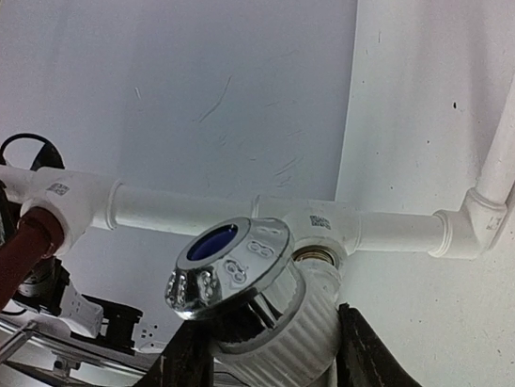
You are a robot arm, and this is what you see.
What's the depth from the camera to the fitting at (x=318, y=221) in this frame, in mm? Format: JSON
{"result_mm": 171}
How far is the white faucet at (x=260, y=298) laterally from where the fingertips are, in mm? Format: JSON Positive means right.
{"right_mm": -5}
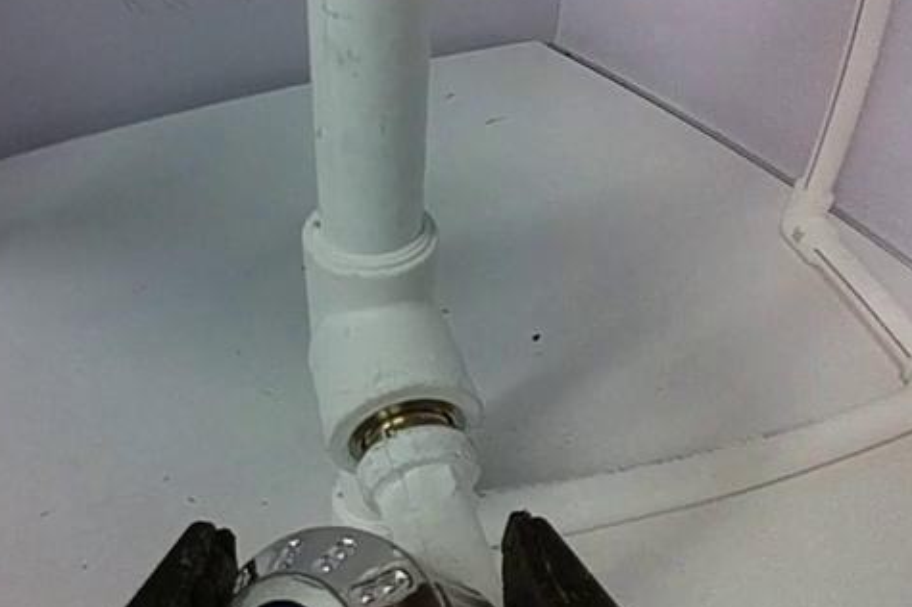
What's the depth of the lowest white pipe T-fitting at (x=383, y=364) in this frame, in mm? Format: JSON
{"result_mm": 146}
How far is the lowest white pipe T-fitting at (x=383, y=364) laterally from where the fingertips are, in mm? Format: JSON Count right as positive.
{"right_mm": 2}
